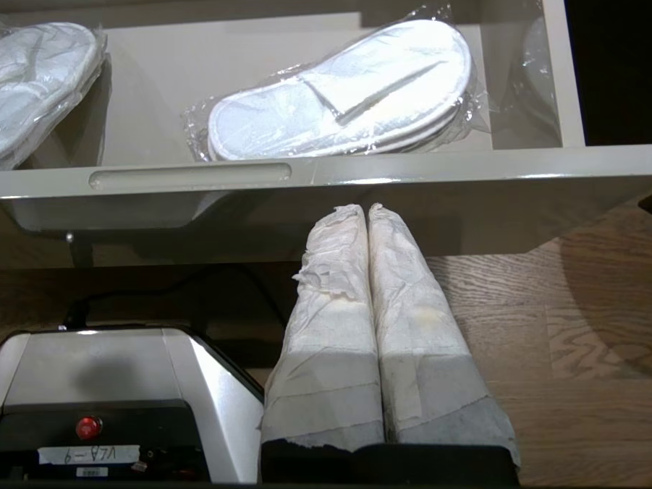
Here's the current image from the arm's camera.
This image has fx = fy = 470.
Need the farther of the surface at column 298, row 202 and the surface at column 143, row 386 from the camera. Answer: surface at column 143, row 386
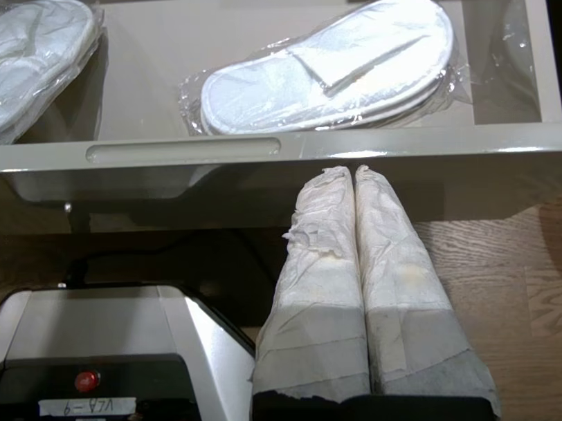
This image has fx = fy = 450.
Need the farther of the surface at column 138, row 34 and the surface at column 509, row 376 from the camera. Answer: surface at column 509, row 376
